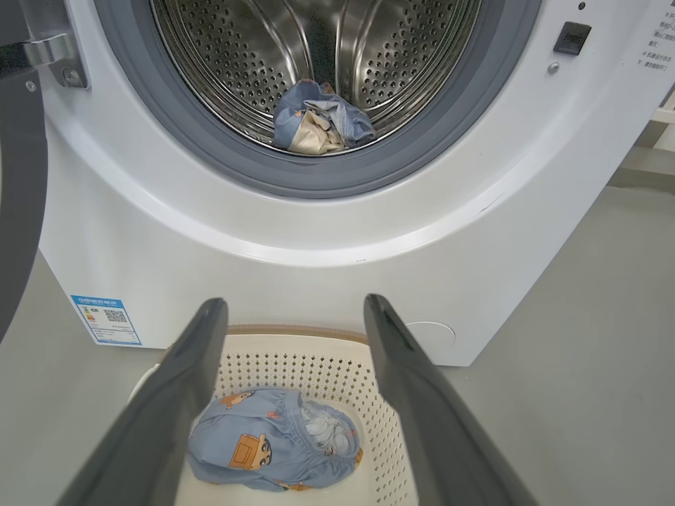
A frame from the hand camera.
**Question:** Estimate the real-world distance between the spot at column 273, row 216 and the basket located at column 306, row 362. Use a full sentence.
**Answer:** The estimated distance from the basket located at column 306, row 362 to the spot at column 273, row 216 is 8.0 in.

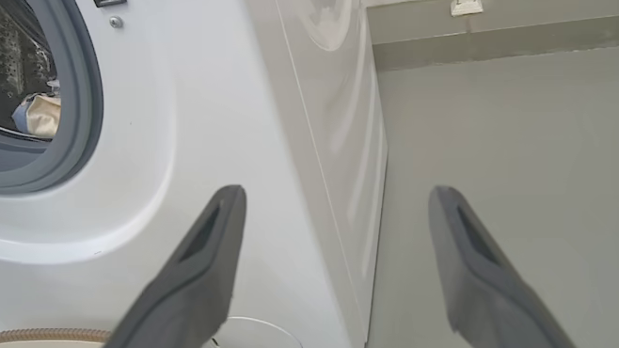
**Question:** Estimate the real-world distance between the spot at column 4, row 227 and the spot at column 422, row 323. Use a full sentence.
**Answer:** The estimated distance from the spot at column 422, row 323 to the spot at column 4, row 227 is 18.5 in.

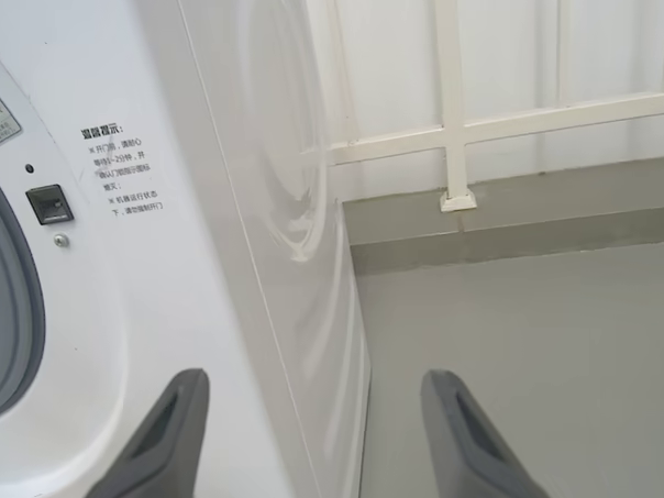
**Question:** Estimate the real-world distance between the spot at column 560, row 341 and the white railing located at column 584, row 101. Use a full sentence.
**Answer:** The estimated distance from the white railing located at column 584, row 101 to the spot at column 560, row 341 is 19.6 in.

